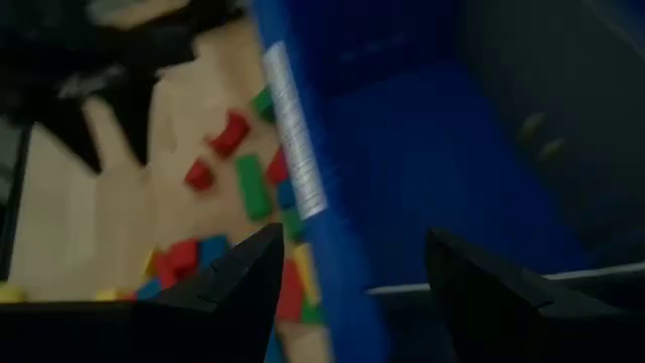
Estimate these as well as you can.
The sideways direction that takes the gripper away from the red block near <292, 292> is right.
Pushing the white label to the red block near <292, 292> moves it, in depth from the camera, farther
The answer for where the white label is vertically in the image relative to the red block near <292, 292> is up.
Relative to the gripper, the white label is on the left.
